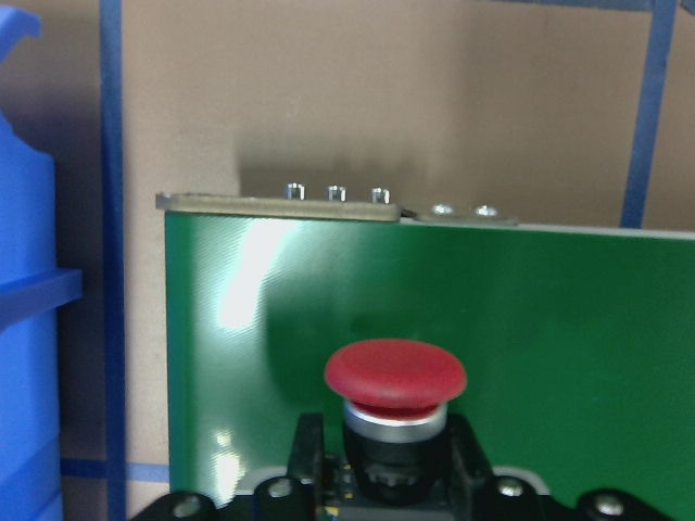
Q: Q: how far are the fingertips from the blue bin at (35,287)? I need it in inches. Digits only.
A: 6.1
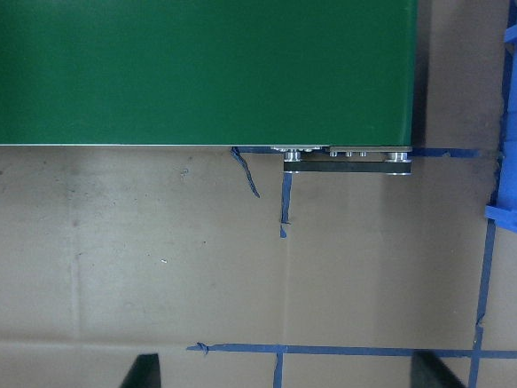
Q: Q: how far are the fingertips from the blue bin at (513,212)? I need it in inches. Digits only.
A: 14.2
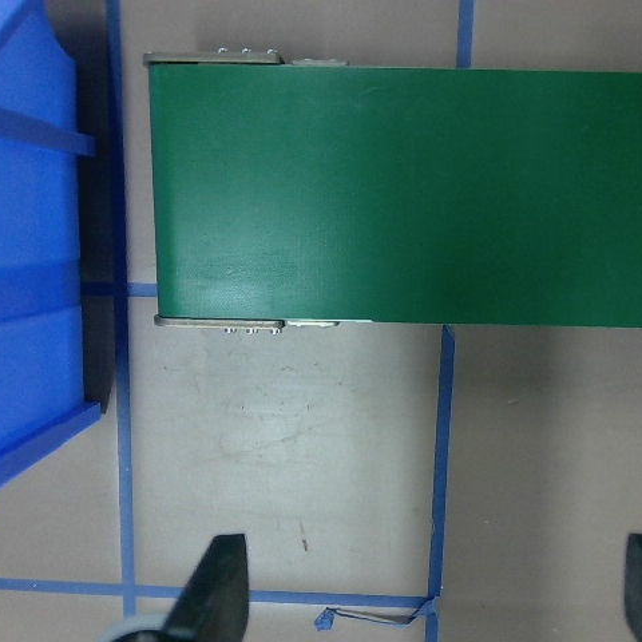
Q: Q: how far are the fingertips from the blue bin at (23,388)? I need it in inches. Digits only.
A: 12.8
